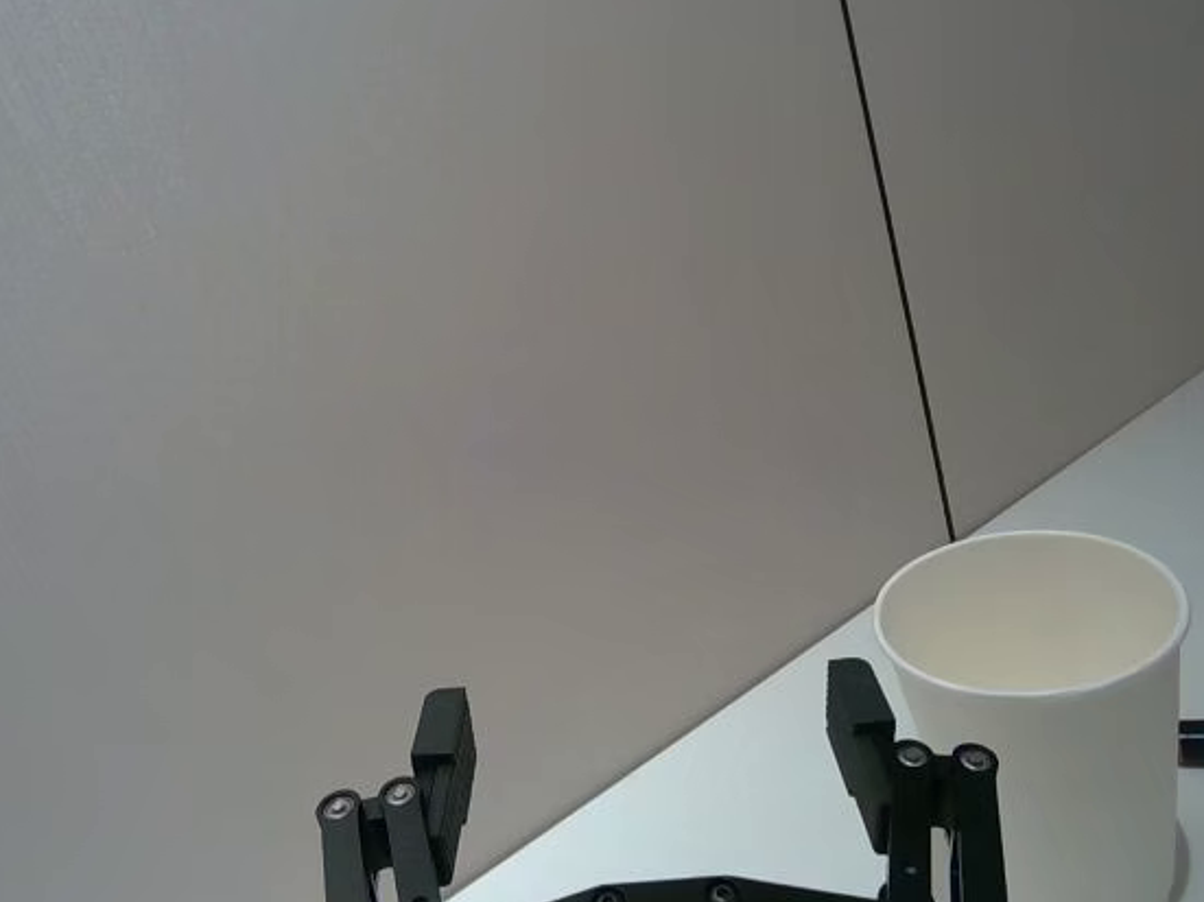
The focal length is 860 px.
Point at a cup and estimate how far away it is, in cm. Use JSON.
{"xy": [1032, 643], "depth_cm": 29.2}
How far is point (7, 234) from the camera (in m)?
0.27
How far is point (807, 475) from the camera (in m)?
0.46
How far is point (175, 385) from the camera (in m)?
0.30
